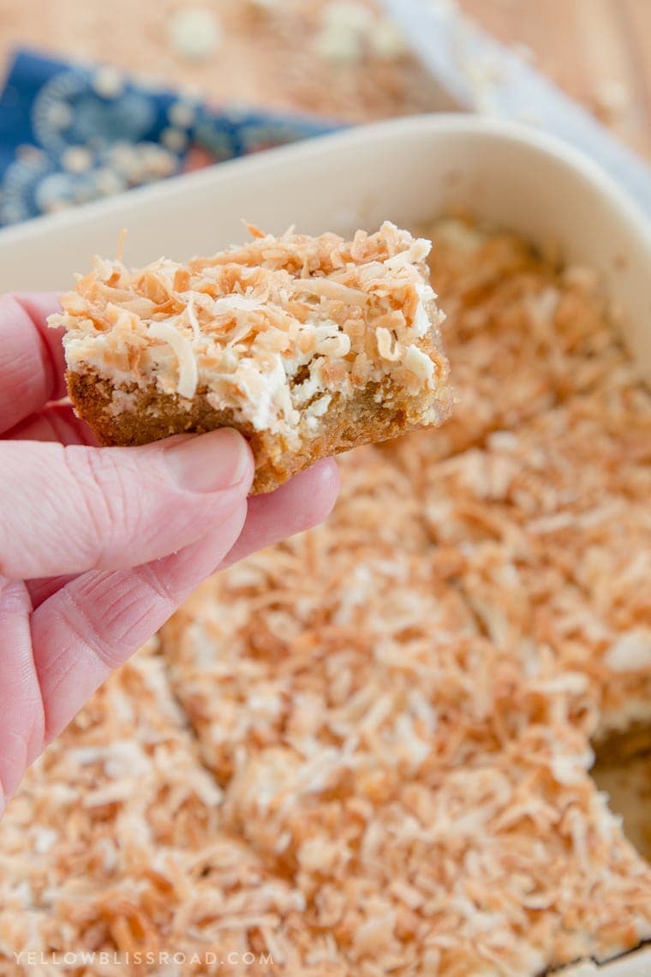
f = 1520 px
Actual length of the cut dessert square at (264, 344), please. (in cm) Leave out the unit.
Answer: 6
Estimate the distance from the camera to the cut dessert square at (264, 344). (in cm) Leave out the unit.
Answer: 22
